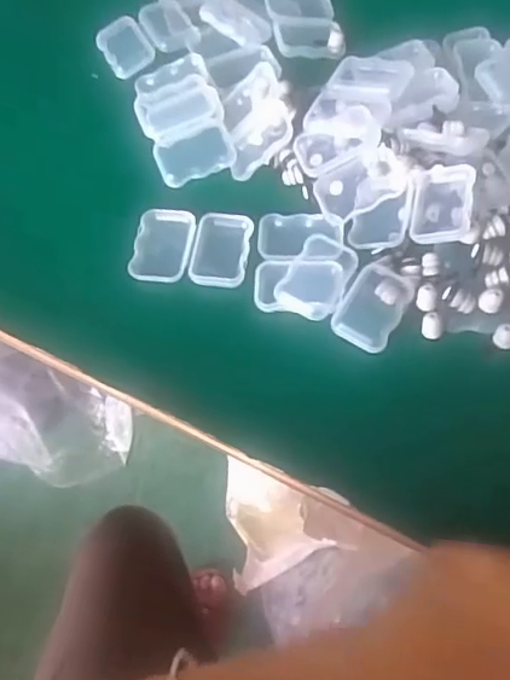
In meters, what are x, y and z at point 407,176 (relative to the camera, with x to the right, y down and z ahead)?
(0.101, -0.107, 0.448)

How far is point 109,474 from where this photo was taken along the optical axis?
114.9cm

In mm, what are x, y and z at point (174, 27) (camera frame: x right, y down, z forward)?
(-67, -260, 574)

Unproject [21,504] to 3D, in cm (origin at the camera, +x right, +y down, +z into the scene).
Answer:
(-39.9, 28.1, 114.4)

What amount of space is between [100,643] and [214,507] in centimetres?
60.0

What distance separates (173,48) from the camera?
55.5 centimetres

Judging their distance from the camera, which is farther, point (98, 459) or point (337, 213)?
point (98, 459)

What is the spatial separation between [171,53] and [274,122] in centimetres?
12.3

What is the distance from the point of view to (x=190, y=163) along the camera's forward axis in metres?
0.491

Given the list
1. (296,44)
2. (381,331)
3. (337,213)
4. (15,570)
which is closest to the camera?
(381,331)

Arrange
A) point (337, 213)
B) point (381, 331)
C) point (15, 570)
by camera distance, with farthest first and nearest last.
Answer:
point (15, 570) > point (337, 213) > point (381, 331)

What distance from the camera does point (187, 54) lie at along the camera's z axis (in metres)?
0.539

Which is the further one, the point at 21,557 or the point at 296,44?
the point at 21,557

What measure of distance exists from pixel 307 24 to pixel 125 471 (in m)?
0.813

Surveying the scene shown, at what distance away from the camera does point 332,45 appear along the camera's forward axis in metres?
0.547

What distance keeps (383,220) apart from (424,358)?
0.100 metres

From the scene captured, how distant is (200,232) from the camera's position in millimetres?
460

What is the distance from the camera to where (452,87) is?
1.556ft

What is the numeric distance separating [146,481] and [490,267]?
33.42 inches

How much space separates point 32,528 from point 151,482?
0.218 m

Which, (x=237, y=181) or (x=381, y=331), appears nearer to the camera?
(x=381, y=331)

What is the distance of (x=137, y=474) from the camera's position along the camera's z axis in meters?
1.149

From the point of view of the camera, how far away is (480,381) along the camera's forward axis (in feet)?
1.361
